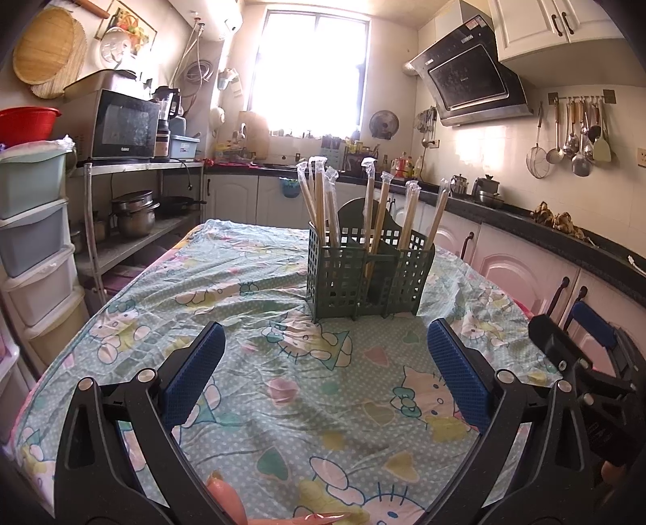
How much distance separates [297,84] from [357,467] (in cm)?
265.6

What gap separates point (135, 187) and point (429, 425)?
182.3 centimetres

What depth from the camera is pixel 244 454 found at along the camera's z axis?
139mm

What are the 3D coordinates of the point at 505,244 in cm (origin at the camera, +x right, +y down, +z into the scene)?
(51.7, -3.7, 56.7)

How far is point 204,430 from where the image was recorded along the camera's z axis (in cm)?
15.0

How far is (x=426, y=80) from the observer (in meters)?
1.416

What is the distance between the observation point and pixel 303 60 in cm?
193.4

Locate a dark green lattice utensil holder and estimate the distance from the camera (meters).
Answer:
[365,279], 0.335 meters

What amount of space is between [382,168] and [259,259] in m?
1.963

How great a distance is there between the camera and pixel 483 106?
3.476ft

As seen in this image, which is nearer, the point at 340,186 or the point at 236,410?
the point at 236,410

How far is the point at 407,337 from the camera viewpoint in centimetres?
31.4

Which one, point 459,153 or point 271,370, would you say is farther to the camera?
point 459,153

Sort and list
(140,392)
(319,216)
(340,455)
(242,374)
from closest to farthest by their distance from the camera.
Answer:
(140,392), (340,455), (242,374), (319,216)

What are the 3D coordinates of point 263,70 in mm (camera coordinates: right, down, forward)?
(-589, -1858, 1920)

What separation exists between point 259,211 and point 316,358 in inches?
64.71

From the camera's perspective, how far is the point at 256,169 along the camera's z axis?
166.9cm

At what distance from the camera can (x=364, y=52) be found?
1.942 metres
